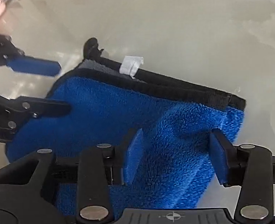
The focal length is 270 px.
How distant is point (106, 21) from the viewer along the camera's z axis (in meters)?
0.341

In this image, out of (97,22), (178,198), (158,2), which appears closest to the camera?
(178,198)

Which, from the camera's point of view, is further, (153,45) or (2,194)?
(153,45)

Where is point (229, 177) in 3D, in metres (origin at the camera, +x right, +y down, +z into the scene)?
(0.034, 0.026, 0.097)

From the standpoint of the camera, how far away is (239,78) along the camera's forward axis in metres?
0.205

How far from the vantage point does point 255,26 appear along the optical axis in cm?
22.2

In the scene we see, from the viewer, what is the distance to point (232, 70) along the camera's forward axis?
8.31 inches

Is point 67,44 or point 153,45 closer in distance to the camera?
point 153,45

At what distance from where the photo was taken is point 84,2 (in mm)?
408

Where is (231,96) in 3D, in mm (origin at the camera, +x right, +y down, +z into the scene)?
(59, -9, 164)

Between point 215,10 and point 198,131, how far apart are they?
15.7cm

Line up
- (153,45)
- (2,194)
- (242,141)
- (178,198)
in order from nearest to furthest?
(2,194) → (178,198) → (242,141) → (153,45)

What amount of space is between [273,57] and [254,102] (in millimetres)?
45

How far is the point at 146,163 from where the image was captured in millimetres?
157

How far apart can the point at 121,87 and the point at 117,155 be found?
11.7 centimetres

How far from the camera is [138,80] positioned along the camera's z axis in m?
0.209

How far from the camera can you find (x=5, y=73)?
417 mm

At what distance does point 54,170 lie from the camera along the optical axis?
0.091m

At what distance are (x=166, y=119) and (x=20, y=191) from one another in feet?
0.388

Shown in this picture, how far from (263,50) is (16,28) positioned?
18.99 inches

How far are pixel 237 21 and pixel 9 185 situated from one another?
0.773ft

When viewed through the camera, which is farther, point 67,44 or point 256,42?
point 67,44

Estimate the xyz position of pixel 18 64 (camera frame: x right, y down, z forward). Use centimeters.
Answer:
(-12.5, -4.5, 26.0)
